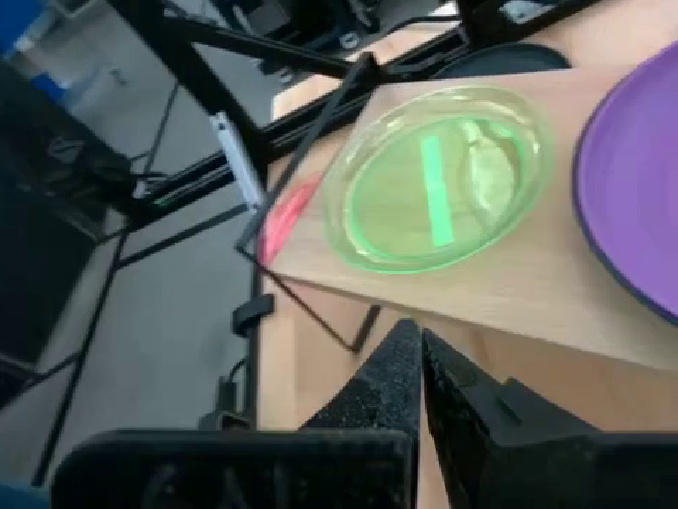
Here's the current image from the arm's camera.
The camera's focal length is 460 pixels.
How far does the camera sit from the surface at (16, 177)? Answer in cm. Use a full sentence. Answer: Measured from the camera, the surface at (16, 177) is 253 cm away.
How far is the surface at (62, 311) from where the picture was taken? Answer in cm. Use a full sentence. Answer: The surface at (62, 311) lies at roughly 252 cm from the camera.
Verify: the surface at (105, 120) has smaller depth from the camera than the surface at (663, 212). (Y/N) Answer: N
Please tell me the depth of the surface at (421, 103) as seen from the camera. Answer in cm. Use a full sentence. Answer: Seen from the camera, the surface at (421, 103) lies at a depth of 35 cm.
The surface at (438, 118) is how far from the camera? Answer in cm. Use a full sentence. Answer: From the lens, the surface at (438, 118) is about 33 cm away.
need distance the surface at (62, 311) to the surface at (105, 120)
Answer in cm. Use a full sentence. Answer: A string stretched from the surface at (62, 311) to the surface at (105, 120) would measure 207 cm.
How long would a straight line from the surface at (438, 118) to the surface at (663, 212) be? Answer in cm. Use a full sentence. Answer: The direct distance between the surface at (438, 118) and the surface at (663, 212) works out to 17 cm.
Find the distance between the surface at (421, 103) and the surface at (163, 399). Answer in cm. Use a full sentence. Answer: Measured point to point, the surface at (421, 103) and the surface at (163, 399) are 173 cm apart.
